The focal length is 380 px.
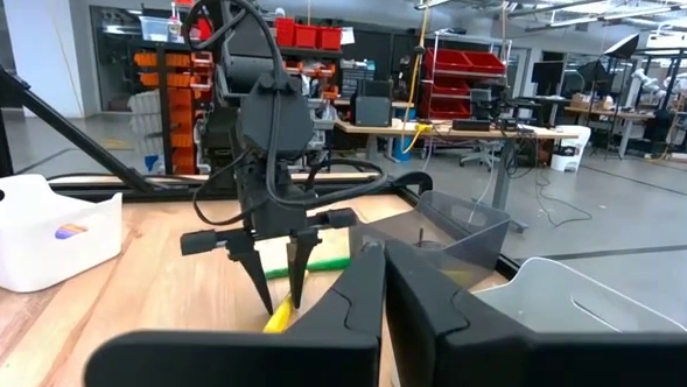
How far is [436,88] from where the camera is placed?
14.085 ft

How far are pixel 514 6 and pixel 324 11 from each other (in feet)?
8.683

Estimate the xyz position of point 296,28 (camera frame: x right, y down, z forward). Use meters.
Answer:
(-0.287, -1.013, 2.315)

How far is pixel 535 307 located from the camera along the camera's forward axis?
37.5cm

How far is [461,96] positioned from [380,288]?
4.458 m

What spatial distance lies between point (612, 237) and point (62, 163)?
4636 millimetres

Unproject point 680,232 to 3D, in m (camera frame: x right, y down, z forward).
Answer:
(2.868, 0.332, 3.218)

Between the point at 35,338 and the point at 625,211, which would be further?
the point at 625,211

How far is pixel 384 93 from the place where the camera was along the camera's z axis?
2487 millimetres

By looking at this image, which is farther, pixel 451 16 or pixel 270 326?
pixel 451 16

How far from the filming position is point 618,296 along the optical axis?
1.081ft

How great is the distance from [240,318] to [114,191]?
444 millimetres

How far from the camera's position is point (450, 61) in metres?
4.293

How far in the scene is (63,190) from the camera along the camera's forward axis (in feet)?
2.207

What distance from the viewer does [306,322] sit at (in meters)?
0.061

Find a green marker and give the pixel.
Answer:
[316, 265]

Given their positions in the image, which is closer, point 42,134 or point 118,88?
point 42,134

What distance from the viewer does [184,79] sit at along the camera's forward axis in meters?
2.426
